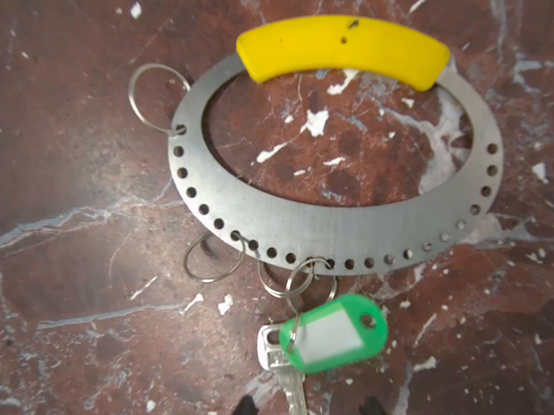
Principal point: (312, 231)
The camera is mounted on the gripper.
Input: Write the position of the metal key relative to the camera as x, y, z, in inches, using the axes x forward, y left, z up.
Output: (5.1, 0.6, -1.8)
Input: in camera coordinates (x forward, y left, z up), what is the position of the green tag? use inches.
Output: (4.6, -0.6, -1.4)
